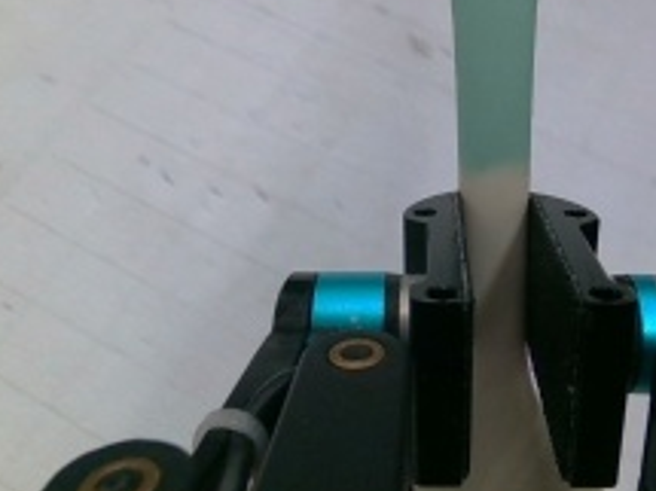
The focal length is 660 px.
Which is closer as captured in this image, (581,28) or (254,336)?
(254,336)

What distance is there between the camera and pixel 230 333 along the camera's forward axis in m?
0.189

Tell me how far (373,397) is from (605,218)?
0.150 m

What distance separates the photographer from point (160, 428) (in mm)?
182

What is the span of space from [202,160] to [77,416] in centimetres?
8.0

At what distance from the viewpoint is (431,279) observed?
8.0 centimetres

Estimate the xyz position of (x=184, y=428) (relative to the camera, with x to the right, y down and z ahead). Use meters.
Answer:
(-0.036, 0.047, 0.181)

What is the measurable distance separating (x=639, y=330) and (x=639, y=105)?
156 millimetres

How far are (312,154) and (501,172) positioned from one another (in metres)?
0.124

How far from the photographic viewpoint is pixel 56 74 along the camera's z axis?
0.230m

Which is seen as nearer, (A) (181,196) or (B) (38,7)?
(A) (181,196)

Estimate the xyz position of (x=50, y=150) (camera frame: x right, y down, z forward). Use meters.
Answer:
(-0.084, -0.030, 0.219)

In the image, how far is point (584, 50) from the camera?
21.4 cm

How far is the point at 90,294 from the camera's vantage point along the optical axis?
19.9 centimetres

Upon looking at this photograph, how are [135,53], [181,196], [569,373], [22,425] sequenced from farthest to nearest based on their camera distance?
1. [135,53]
2. [181,196]
3. [22,425]
4. [569,373]

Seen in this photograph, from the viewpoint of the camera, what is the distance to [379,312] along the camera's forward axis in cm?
7.9

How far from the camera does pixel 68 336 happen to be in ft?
0.638

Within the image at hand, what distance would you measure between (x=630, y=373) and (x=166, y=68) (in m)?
0.193

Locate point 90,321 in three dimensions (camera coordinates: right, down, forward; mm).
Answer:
(-64, 21, 195)

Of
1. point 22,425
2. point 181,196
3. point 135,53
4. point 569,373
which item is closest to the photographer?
point 569,373

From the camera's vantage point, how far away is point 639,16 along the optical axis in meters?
0.216

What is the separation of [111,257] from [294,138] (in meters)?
0.064

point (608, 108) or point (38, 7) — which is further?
point (38, 7)
